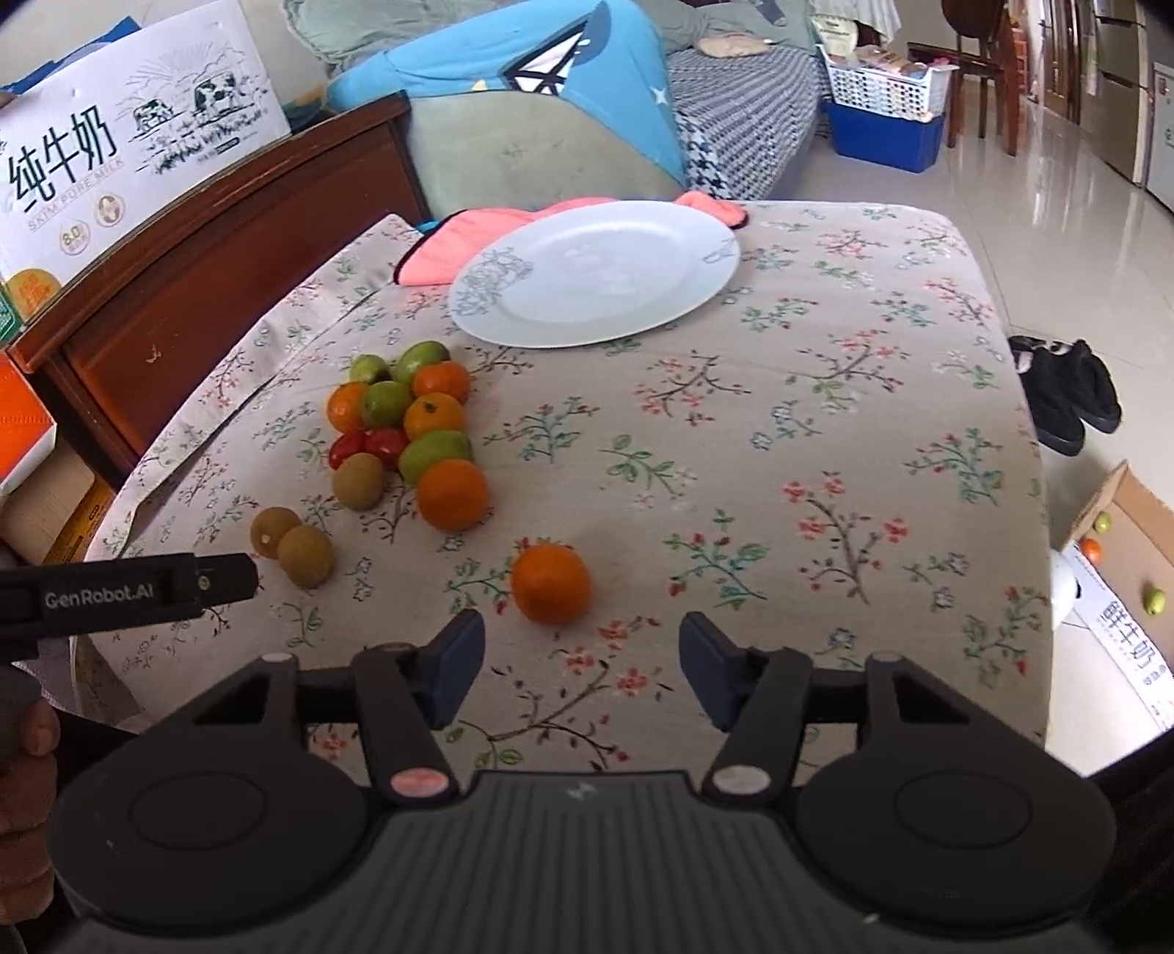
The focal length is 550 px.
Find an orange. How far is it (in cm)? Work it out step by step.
Position in the image: (552, 581)
Opposite edges: (511, 584), (591, 584)
Apparent span = 591 − 511 = 80 px
Actual span ≈ 2.8 cm
Depth = focal length × actual span / apparent span = 550 × 2.8 / 80 = 19.2 cm
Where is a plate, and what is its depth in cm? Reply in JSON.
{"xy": [613, 269], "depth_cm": 36.3}
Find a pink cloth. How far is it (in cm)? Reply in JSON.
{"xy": [442, 253], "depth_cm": 42.4}
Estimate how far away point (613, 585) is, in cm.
20.6
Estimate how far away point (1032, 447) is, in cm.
20.1
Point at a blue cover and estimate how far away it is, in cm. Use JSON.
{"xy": [593, 54], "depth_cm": 39.2}
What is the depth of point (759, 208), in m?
0.422
